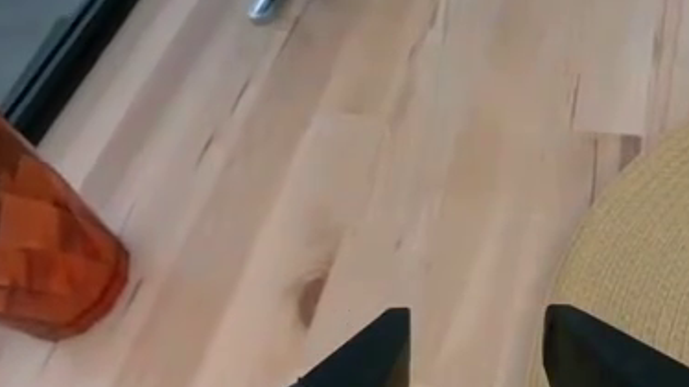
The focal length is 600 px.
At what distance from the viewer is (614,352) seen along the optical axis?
7.8cm

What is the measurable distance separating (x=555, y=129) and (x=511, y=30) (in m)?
0.079

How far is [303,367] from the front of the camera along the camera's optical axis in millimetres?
263

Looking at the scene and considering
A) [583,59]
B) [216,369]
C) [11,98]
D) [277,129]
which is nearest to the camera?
[216,369]

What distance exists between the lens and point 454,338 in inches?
9.74

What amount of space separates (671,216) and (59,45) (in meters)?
0.396

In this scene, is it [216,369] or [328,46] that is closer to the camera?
[216,369]

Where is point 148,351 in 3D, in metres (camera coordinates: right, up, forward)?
(-0.093, -0.076, 0.296)

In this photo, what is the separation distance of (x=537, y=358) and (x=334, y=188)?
0.447 feet

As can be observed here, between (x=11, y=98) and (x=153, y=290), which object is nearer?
(x=153, y=290)

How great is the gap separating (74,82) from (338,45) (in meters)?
0.186

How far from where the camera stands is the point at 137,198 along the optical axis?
14.06 inches

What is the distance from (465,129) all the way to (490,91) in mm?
28

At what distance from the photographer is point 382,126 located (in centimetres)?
32.8

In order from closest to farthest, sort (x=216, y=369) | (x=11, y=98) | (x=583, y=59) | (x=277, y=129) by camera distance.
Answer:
(x=216, y=369)
(x=583, y=59)
(x=277, y=129)
(x=11, y=98)

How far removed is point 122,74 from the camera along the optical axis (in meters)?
0.429

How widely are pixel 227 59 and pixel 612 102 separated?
0.240 m

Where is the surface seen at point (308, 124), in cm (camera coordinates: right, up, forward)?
(-1.9, 3.8, 34.7)

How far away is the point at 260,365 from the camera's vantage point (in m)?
0.271

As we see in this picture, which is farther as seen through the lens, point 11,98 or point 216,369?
point 11,98

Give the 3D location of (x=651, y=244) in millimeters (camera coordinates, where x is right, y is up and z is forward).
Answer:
(131, -21, 240)

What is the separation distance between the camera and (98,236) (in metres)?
0.311

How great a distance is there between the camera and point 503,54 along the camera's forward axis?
330 millimetres
